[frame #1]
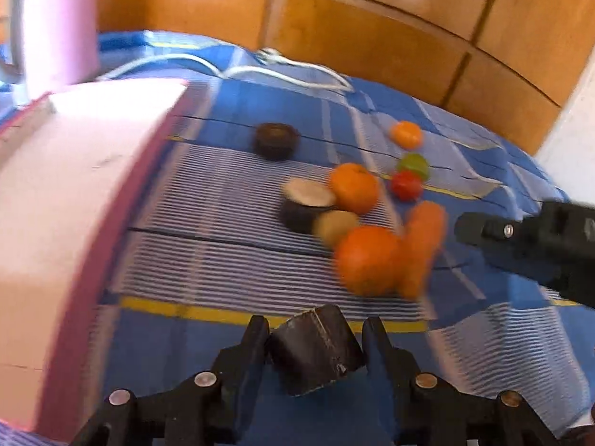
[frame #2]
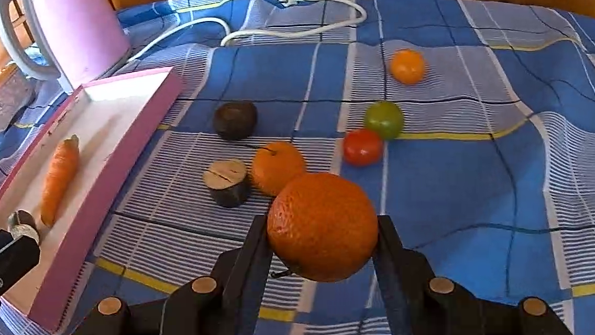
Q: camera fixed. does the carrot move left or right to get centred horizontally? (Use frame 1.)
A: left
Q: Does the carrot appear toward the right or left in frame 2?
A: left
